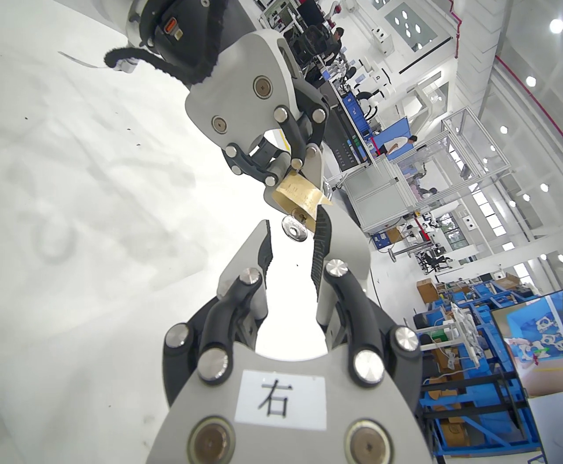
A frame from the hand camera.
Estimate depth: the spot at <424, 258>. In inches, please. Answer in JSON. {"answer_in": 250.3}
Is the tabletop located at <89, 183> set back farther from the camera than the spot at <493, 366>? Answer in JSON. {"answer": false}
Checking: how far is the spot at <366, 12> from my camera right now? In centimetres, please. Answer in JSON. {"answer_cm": 507.0}
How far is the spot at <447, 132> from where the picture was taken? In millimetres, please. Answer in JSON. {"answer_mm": 2552}
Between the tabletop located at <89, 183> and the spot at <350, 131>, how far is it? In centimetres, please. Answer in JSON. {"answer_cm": 316.1}
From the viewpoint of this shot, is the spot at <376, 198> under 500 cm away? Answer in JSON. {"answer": true}
